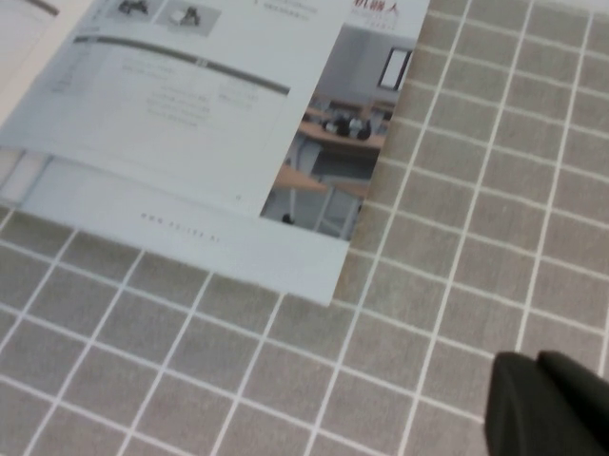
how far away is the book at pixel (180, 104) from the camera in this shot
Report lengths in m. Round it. Roughly 0.41m.
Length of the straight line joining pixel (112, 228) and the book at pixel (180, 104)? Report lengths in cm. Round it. About 10cm.
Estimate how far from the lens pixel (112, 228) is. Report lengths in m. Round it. Somewhere near 0.38m.
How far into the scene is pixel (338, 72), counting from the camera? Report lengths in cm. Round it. The camera is 44cm from pixel (338, 72).
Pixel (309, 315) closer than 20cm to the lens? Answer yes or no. No.
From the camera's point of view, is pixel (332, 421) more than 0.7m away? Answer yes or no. No.
